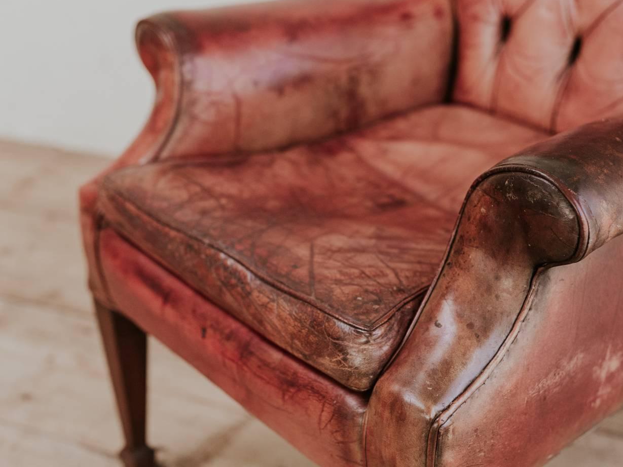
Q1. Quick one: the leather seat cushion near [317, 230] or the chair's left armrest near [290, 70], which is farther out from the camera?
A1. The chair's left armrest

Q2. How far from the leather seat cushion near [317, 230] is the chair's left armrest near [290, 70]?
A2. 34.3 centimetres

